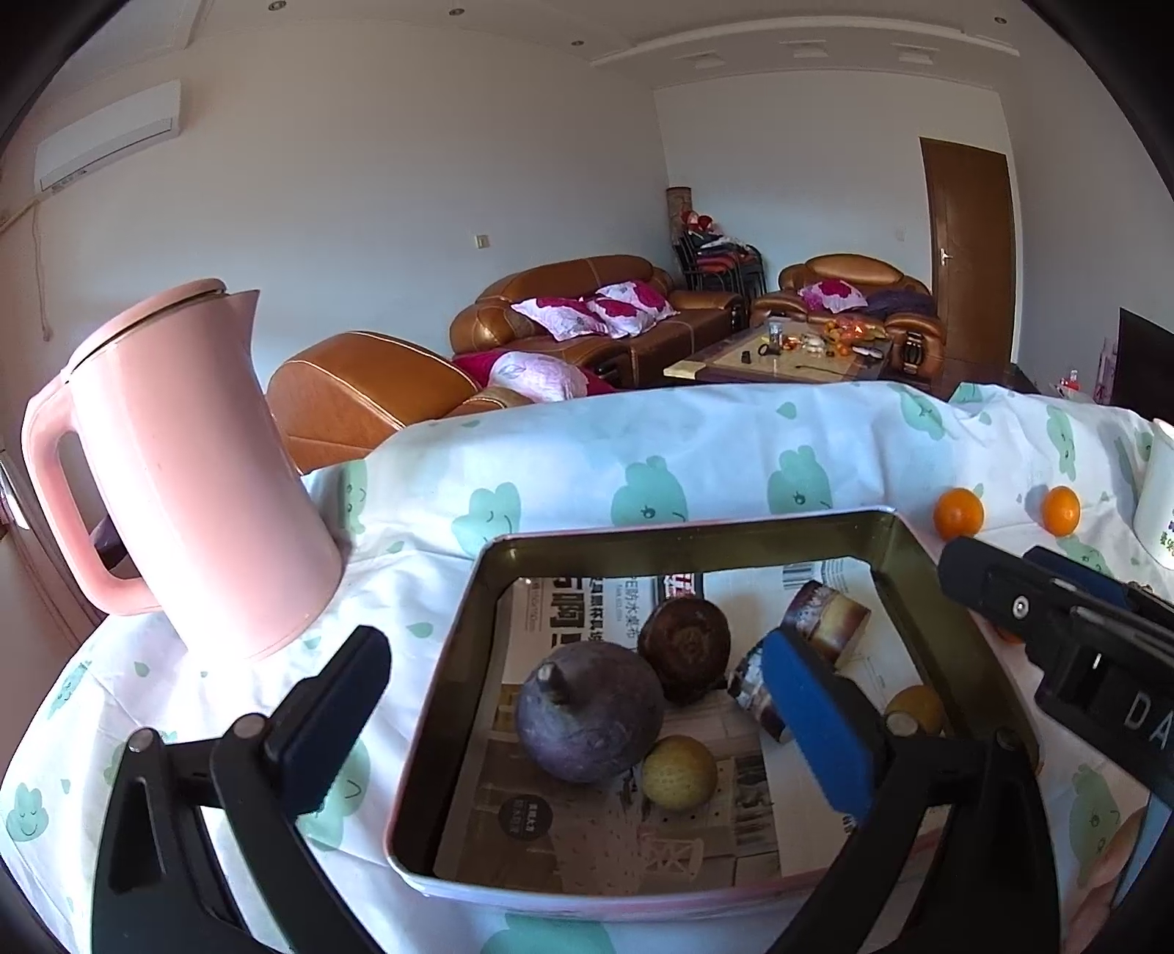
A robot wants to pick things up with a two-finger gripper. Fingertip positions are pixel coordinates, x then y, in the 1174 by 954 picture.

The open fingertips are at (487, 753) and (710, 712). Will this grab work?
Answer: Yes

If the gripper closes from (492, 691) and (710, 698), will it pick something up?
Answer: Yes

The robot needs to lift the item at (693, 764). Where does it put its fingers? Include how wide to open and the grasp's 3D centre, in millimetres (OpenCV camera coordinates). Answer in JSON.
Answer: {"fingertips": [[489, 717], [732, 724]], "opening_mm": 84, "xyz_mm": [12, 75, 138]}

